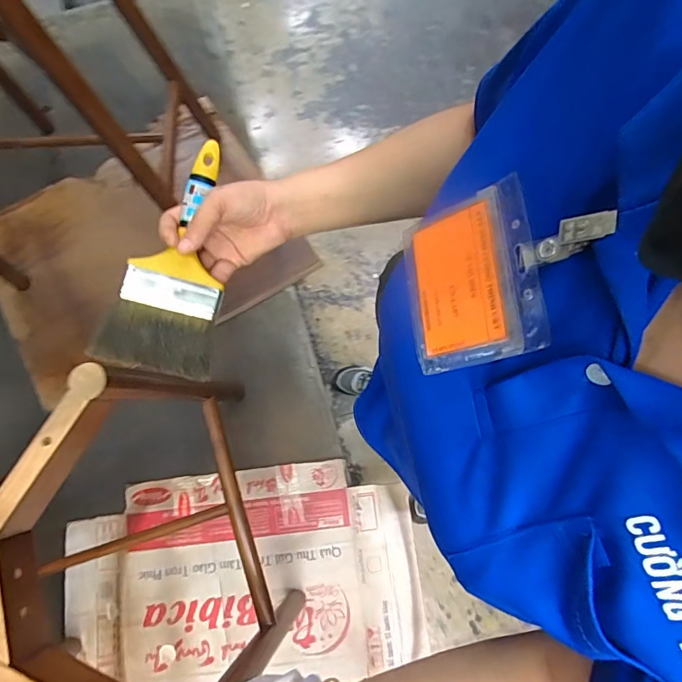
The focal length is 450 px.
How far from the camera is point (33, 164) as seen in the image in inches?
41.72

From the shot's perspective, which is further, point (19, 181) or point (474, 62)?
point (474, 62)

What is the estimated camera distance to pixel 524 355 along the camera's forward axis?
240mm

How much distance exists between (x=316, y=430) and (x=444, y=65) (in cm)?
149.4

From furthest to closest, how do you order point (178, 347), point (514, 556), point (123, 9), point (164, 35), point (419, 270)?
point (164, 35)
point (123, 9)
point (178, 347)
point (419, 270)
point (514, 556)

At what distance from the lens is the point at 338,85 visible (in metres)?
1.70

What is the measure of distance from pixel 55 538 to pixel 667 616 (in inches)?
43.59

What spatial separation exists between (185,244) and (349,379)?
1.04m

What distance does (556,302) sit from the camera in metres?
0.23

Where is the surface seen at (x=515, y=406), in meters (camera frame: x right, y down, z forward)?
(0.092, 0.035, 0.242)

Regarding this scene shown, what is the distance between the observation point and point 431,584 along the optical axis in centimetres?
134.7

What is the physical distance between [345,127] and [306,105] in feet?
0.59

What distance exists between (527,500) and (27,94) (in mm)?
1435

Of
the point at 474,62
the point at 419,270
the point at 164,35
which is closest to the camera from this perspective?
the point at 419,270

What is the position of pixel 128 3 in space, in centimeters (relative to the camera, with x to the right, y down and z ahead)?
(-39.5, -62.6, 82.5)

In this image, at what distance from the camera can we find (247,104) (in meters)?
1.70

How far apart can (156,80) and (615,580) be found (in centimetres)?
160.3

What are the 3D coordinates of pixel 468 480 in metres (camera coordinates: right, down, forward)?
(0.076, 0.083, 0.270)

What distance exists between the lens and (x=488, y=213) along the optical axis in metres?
0.26

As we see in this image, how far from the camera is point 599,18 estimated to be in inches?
9.00

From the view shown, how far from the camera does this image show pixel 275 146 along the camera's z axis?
5.541 ft

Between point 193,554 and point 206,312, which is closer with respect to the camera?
point 206,312
